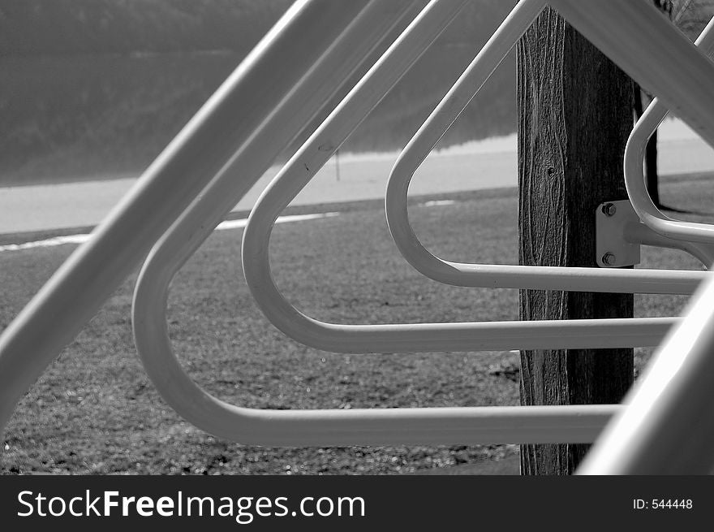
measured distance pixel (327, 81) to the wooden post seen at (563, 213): 0.8m
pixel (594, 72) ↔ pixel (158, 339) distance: 0.8m
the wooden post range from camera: 1.5m
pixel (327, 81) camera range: 0.8m
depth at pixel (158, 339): 0.9m
